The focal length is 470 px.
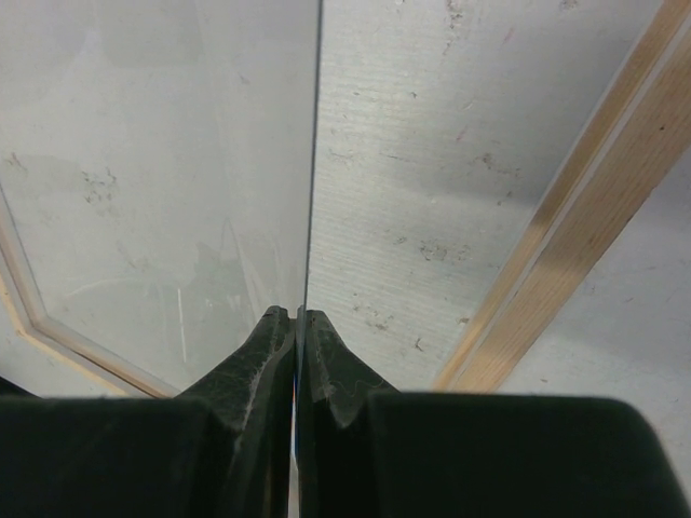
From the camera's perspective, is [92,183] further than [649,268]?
Yes

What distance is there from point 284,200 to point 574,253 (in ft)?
0.371

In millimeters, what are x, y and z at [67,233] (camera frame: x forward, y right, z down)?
(291, -182, -17)

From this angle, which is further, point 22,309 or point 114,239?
point 22,309

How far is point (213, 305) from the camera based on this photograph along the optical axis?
271 mm

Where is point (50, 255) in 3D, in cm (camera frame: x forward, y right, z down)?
(31.7, -21.2, -0.3)

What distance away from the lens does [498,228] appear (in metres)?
0.174

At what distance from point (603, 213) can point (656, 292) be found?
0.131 ft

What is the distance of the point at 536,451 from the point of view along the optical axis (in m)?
0.032

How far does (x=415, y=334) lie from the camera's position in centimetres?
22.2

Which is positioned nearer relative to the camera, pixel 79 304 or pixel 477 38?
pixel 477 38

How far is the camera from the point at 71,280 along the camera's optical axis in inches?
12.81

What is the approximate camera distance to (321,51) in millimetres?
159

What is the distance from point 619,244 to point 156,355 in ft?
0.991

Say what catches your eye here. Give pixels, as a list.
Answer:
- clear pane [151,162]

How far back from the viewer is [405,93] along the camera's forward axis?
15.7 centimetres

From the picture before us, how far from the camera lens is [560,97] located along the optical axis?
0.142 m

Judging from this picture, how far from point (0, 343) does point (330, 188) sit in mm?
484
